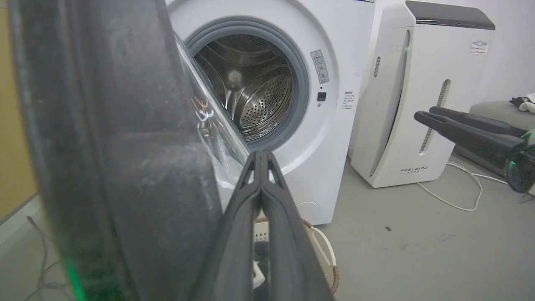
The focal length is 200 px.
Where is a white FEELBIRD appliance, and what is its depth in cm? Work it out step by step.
Position in the image: (418, 104)
Edges: (367, 83), (469, 108)
Size in the image = √((469 - 367)² + (108 - 83)²) = 105 px
Real size ≈ 41.5 cm
Depth = focal length · real size / size in the image = 200 · 41.5 / 105 = 79.0 cm
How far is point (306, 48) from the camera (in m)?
0.469
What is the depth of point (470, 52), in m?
0.699
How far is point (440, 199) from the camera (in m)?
0.866
